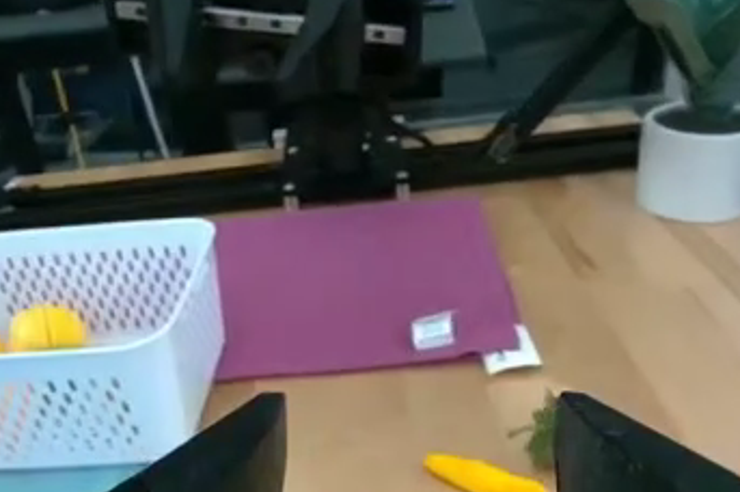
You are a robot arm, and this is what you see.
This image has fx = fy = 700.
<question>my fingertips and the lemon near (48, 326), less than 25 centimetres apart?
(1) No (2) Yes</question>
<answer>(1) No</answer>
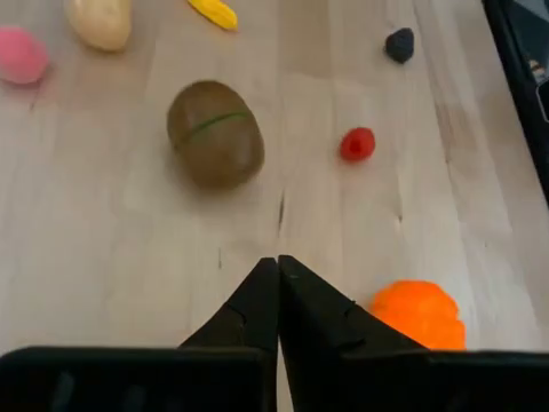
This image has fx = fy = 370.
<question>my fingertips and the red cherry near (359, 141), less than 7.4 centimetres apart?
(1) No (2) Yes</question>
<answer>(1) No</answer>
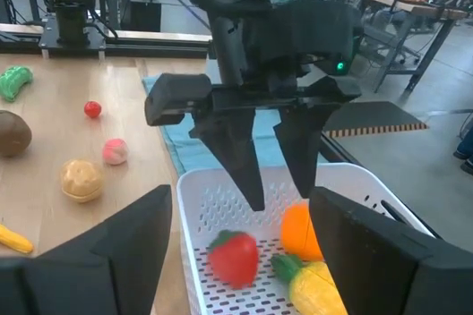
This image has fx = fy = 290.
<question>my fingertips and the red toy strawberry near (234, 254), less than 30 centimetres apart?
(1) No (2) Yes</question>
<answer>(2) Yes</answer>
